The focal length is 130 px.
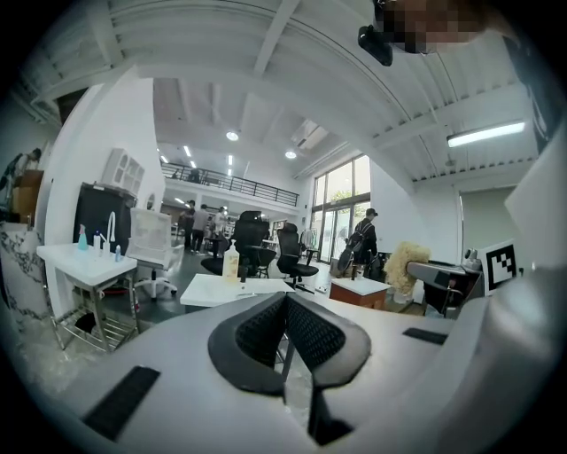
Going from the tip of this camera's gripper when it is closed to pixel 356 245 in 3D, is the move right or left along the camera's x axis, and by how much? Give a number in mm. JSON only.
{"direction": "right", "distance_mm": 1353}

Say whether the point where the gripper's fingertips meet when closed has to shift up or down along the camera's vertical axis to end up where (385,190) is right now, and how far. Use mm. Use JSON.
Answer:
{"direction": "up", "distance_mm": 1119}

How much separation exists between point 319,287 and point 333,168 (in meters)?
5.54

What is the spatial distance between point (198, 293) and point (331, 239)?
5.46 meters

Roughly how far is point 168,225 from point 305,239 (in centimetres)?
568.2

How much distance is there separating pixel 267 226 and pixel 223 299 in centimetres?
115.5

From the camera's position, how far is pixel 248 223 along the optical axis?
1.76m

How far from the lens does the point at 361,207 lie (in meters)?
4.39

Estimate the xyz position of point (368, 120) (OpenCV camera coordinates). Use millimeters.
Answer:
(1158, -1479, 1386)

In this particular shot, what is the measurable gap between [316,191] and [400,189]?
14.541 feet

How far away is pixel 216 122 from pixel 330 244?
764.9cm

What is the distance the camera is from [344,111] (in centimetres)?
134.9

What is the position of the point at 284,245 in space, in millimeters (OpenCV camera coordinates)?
(7, 299, 2164)

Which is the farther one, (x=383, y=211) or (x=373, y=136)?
(x=383, y=211)

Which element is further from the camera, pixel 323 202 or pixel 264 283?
pixel 323 202

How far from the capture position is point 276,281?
1.10 meters

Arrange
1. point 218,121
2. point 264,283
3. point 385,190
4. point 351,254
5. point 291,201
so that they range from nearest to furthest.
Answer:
point 264,283
point 351,254
point 385,190
point 218,121
point 291,201

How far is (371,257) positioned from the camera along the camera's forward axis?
254.8cm

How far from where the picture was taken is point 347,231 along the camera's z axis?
475.6 cm

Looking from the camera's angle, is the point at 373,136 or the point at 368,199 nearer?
the point at 373,136

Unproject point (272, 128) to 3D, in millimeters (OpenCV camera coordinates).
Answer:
(-536, -4419, 5201)

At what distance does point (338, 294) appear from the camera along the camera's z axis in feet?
4.14

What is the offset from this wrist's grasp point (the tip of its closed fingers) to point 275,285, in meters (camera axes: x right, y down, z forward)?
(-0.074, 0.407, 0.880)

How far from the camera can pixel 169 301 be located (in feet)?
3.40

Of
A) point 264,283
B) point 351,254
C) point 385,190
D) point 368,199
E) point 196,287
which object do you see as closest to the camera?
point 196,287

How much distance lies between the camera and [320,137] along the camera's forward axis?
4.96 meters

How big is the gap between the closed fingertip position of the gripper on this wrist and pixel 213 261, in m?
1.53
